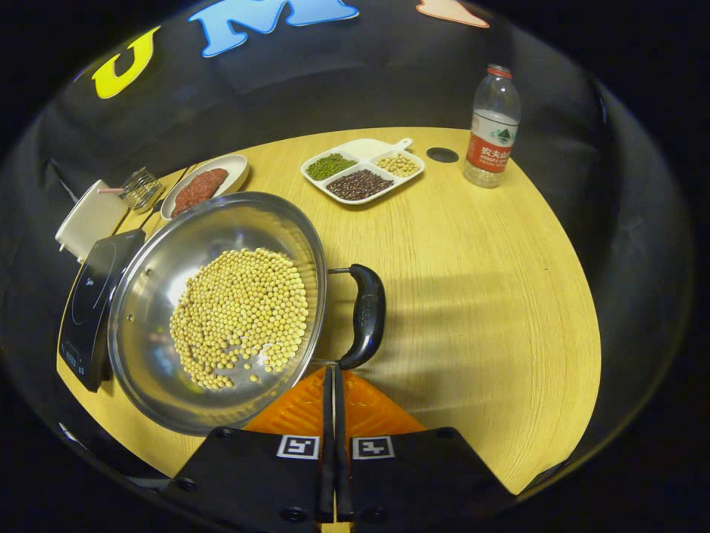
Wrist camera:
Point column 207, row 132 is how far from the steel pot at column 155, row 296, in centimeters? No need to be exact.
~52 cm
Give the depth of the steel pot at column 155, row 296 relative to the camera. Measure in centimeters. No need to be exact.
~23 cm
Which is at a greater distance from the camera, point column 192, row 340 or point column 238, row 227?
Point column 238, row 227
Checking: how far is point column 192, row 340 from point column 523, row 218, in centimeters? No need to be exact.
~46 cm
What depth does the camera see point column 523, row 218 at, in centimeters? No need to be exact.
~26 cm
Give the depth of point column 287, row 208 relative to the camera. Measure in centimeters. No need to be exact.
~22 cm
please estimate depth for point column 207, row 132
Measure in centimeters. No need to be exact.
~44 cm
